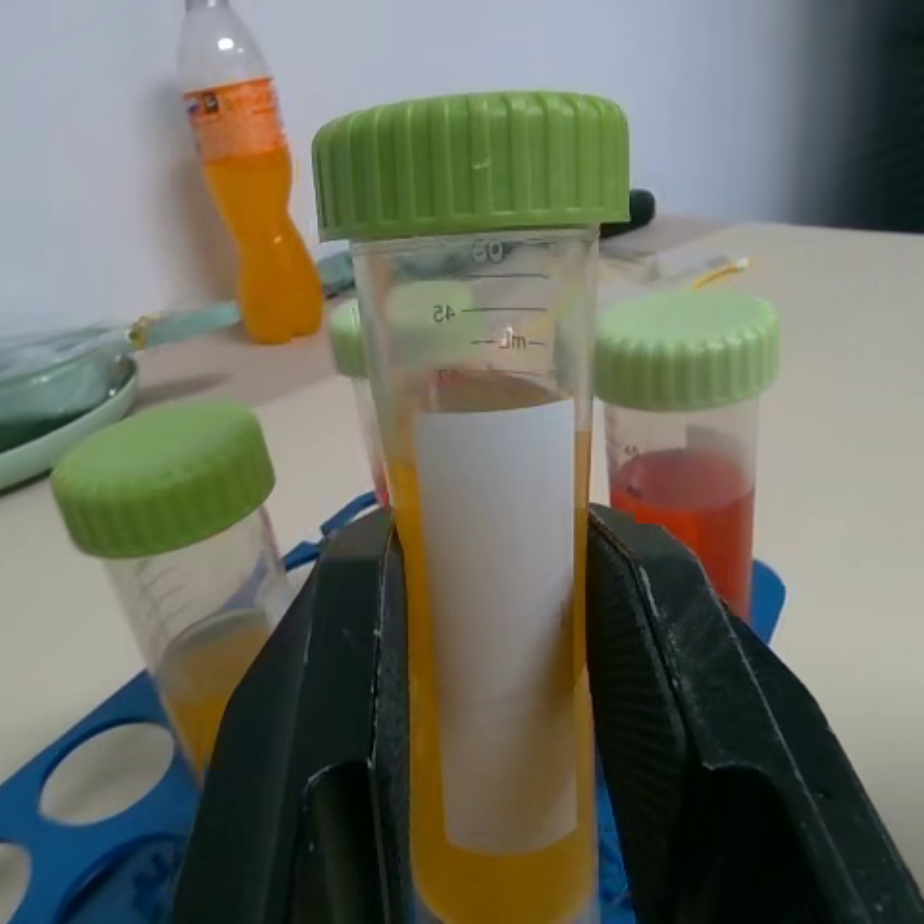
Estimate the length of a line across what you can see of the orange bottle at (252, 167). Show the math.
True span ≈ 5.8 cm
Opposite edges: (206, 179), (288, 158)
Span in pixels = √((288 - 206)² + (179 - 158)²) = 85 px
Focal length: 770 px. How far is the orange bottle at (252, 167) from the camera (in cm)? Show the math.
Depth = focal length × true span / span in pixels = 770 × 5.8 / 85 = 52.5 cm
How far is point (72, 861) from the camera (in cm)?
14.3
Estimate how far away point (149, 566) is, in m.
0.120
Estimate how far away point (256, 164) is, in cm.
51.8
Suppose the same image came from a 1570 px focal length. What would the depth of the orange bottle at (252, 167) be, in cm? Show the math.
Depth = focal length × true span / span in pixels = 1570 × 5.8 / 85 = 107.1 cm
